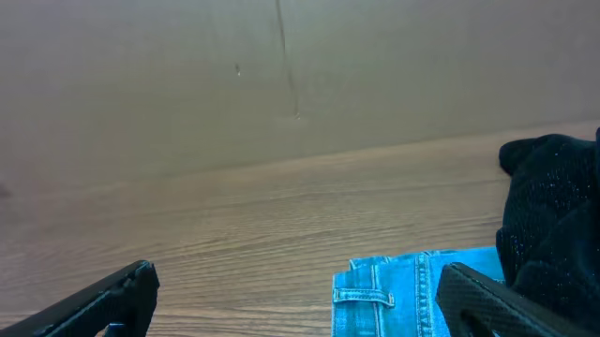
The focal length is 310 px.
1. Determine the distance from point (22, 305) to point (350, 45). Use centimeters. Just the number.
63.8
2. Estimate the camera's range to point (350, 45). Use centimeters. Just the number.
55.2
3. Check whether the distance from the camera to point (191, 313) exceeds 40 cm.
no
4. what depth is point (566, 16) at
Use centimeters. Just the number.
48.7
